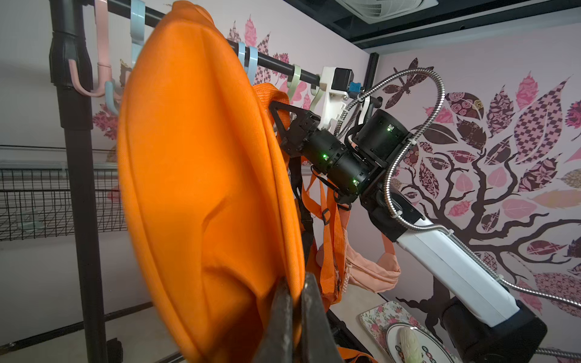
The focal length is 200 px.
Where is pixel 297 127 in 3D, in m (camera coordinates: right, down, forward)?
(0.008, -0.069, 0.320)

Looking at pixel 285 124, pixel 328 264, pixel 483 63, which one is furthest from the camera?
pixel 483 63

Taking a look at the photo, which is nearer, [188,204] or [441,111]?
[188,204]

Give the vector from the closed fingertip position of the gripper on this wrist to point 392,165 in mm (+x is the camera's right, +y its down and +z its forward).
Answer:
(137, -61, 184)

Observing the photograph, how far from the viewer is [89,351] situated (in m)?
0.296

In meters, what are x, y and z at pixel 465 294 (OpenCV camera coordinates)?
(0.239, 0.156, 0.281)

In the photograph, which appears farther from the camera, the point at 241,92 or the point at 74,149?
the point at 74,149

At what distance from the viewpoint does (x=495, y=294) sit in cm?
26.9

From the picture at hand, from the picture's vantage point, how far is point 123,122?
82 millimetres

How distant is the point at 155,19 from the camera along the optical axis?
0.804 ft

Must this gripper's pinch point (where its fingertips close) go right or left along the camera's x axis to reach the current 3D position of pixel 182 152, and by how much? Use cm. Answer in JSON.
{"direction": "left", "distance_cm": 4.9}

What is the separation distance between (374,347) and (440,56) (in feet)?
3.197

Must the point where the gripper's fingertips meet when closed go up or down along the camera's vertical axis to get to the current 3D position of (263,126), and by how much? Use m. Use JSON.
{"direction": "up", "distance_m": 0.069}

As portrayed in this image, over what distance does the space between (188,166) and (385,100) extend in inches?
39.64

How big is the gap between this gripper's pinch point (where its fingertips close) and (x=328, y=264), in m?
0.419

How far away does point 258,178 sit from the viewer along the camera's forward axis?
0.291ft

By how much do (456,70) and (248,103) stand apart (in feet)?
3.061

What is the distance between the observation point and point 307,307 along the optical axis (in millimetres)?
73

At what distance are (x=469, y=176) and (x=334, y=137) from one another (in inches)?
26.06

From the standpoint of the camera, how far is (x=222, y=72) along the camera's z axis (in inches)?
3.50

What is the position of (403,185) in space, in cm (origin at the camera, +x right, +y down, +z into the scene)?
(46.9, 4.4, 86.0)

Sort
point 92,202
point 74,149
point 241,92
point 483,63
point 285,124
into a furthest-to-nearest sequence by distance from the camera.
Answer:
point 483,63 → point 285,124 → point 92,202 → point 74,149 → point 241,92

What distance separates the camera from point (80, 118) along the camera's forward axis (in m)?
0.224

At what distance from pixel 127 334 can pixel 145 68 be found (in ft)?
2.431

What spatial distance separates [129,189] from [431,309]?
1.037 metres

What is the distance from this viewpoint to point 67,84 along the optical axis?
0.209 metres

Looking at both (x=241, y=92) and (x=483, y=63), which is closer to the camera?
(x=241, y=92)
